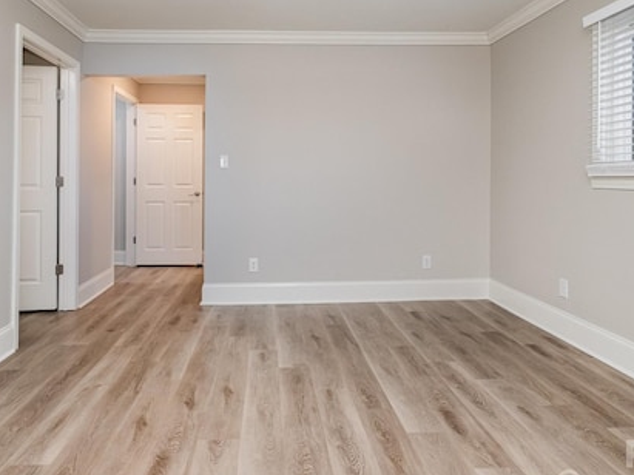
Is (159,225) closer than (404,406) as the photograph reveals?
No

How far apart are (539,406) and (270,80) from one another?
310 cm

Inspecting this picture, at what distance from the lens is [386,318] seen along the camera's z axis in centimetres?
354

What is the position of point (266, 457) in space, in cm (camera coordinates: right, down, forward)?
(-21, 87, 176)

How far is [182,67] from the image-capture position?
3.63 m

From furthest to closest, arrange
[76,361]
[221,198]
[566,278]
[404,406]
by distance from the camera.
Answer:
[221,198], [566,278], [76,361], [404,406]

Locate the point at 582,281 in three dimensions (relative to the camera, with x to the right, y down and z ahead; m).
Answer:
(1.75, 0.27, 2.95)

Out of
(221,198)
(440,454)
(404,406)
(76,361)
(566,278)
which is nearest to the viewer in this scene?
(440,454)

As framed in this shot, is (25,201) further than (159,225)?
No

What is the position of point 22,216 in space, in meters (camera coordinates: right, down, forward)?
(-2.49, -0.18, 3.39)

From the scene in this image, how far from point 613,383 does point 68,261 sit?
3.96 metres

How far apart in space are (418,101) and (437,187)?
32.5 inches

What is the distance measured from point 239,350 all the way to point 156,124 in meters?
3.83

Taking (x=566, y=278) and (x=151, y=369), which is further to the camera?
(x=566, y=278)

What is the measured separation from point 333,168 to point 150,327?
2060mm

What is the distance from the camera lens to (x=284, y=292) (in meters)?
3.91

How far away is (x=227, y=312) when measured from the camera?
144 inches

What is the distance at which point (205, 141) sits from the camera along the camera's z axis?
3708 mm

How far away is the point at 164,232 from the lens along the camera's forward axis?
18.4 feet

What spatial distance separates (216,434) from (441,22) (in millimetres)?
3474

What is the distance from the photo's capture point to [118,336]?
3.02 m

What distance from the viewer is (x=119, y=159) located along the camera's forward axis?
5.48m

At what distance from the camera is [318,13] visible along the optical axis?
3.20 m
